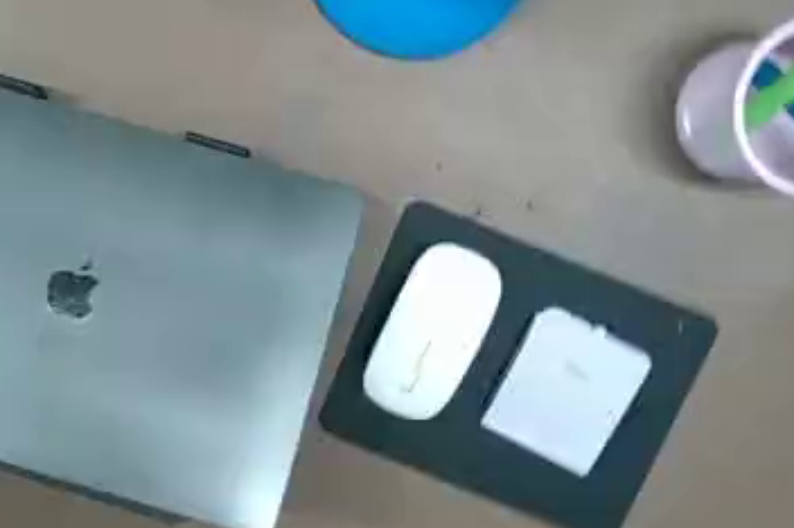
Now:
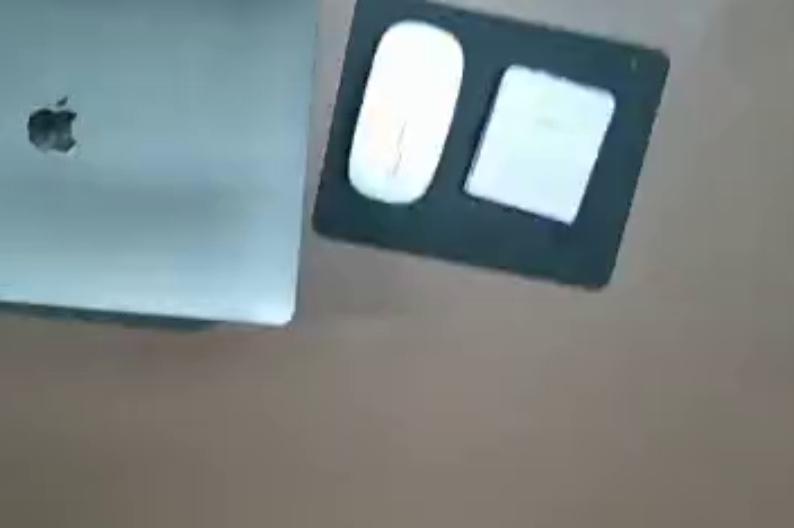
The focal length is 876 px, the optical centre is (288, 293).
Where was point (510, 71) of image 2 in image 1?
[548, 311]
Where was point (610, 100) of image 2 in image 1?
[646, 359]
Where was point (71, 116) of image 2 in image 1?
[92, 282]
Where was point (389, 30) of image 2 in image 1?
[430, 248]
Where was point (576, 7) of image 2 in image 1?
[630, 258]
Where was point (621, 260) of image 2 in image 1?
[631, 518]
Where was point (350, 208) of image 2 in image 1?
[360, 414]
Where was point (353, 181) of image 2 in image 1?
[366, 388]
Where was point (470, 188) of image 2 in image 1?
[485, 419]
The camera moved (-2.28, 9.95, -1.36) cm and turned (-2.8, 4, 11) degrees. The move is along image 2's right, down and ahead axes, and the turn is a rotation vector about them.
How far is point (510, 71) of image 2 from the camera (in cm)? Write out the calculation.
In image 1: (548, 311)
Lens distortion: small
Corrected for the turn = (548, 311) rotated by (2.8, -4, -11) degrees = (478, 225)
Parallax in y = 225 - 71 = 154 px
Pixels from centre = 225 - 293 = -68 px
Depth = (focal length × move down - pixels from centre × move ahead) / parallax = (876 × 9.95 - (-68) × (-1.36)) / 154 = (8716.2 - 92.48) / 154 = 8623.72 / 154 = 56.0 cm
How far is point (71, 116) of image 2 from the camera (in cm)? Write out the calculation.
In image 1: (92, 282)
Lens distortion: small
Corrected for the turn = (92, 282) rotated by (2.8, -4, -11) degrees = (24, 283)
Parallax in y = 283 - 116 = 167 px
Pixels from centre = 283 - 293 = -10 px
Depth = (focal length × move down - pixels from centre × move ahead) / parallax = (876 × 9.95 - (-10) × (-1.36)) / 167 = (8716.2 - 13.6) / 167 = 8702.6 / 167 = 52.1 cm
